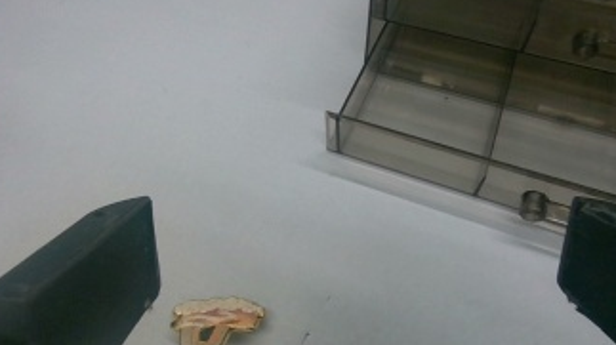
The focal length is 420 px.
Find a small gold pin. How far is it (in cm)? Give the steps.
Pixel: (206, 319)
Opposite edges: (180, 332), (256, 326)
Size in pixels = sqrt((256 - 180)^2 + (332 - 326)^2) = 76 px
Real size: about 3.0 cm
Distance from the camera = focal length * real size / size in pixels = 420 * 3.0 / 76 = 16.6 cm
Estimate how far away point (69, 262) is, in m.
0.06
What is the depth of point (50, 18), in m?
0.30
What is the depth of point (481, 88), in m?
0.24
